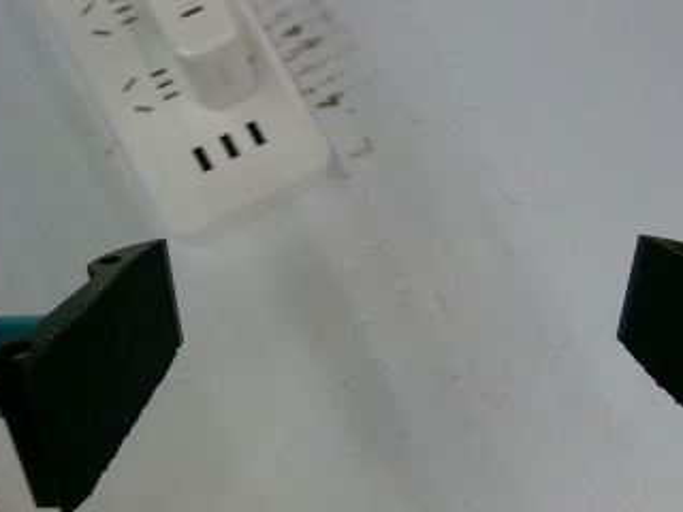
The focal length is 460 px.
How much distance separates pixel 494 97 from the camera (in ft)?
0.890

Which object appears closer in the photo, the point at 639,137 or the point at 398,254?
the point at 398,254

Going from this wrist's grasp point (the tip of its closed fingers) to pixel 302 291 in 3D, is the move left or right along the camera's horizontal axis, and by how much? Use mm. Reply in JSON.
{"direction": "left", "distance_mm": 32}

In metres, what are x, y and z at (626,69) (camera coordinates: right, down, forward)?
(0.178, -0.117, 0.284)

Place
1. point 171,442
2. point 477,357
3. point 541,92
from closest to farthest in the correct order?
point 171,442 → point 477,357 → point 541,92

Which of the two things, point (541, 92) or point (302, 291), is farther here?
point (541, 92)

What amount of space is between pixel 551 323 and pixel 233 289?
6.94 inches

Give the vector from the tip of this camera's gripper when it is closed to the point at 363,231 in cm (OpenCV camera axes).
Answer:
(0.1, -2.2, 14.1)

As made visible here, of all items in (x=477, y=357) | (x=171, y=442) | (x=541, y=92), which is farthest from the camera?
(x=541, y=92)

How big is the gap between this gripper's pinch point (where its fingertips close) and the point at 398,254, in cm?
14.3

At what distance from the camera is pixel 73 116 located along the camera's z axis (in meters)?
0.241

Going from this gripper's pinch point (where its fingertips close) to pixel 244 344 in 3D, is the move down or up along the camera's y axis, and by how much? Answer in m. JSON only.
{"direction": "down", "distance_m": 0.037}

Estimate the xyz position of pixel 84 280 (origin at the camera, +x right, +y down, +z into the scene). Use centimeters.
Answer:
(-12.7, 1.2, 22.9)

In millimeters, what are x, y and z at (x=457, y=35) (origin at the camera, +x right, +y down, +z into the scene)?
(69, -131, 273)

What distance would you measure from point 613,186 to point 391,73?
14.9 centimetres

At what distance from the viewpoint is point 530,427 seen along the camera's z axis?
0.817ft

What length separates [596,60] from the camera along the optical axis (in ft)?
0.926

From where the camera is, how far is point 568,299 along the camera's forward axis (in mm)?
261

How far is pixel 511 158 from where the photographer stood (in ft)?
0.879

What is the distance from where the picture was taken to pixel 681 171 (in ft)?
0.918

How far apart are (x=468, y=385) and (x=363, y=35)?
205mm

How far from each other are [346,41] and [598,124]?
6.28 inches

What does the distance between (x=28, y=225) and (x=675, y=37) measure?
0.395 m

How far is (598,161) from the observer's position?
274 mm

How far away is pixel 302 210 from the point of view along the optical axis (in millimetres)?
250

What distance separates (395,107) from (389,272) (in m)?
0.094
